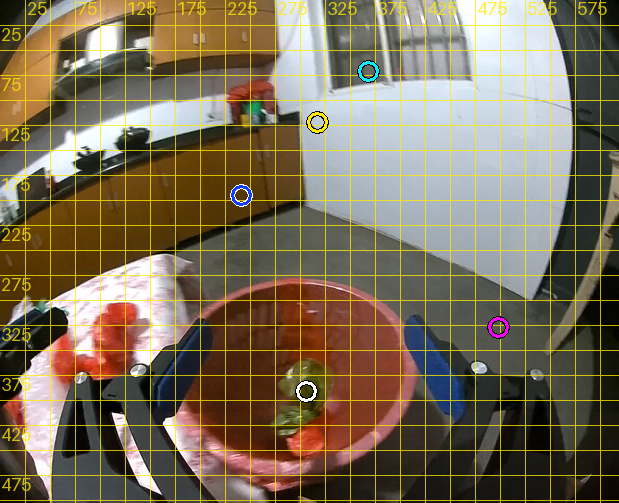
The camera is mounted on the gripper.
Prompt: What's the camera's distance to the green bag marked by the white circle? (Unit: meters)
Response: Roughly 0.28 metres.

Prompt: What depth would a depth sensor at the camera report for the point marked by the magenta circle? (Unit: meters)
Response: About 0.71 metres from the camera.

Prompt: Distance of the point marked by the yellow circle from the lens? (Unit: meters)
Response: It's about 1.61 metres away.

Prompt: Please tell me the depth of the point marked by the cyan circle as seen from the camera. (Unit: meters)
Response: 1.29 metres, roughly.

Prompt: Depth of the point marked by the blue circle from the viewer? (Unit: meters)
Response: Maybe 1.74 metres.

